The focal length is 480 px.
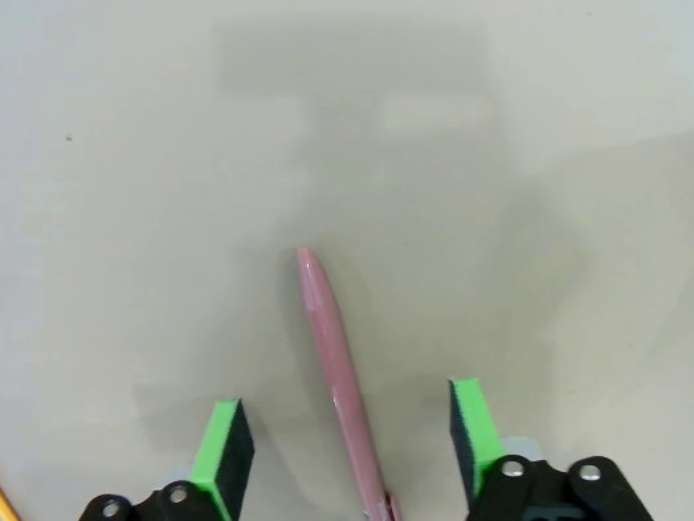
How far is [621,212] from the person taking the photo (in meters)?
0.141

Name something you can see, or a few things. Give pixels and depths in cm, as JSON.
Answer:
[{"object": "table", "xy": [114, 147], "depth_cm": 13.6}, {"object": "reddish pen", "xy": [331, 359], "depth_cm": 14.9}]

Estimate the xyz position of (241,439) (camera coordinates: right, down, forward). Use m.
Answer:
(-0.032, 0.054, 0.137)

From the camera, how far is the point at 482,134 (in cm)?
13.6

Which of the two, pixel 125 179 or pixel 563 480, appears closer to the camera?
pixel 563 480

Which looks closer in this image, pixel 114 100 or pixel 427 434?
pixel 114 100

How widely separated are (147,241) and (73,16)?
81mm

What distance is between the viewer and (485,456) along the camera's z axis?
107 mm

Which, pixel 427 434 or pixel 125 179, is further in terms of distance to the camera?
pixel 427 434

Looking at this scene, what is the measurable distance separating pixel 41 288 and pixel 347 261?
0.109 metres

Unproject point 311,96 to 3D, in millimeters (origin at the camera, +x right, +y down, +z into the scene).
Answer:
(-10, -48, 133)

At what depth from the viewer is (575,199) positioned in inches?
5.53

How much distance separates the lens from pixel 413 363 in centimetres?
15.3

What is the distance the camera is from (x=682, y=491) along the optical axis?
17.2 cm

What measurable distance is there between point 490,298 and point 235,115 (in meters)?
0.097

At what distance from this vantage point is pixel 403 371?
154mm

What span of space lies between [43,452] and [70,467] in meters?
0.014

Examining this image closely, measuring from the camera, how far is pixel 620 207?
0.141m
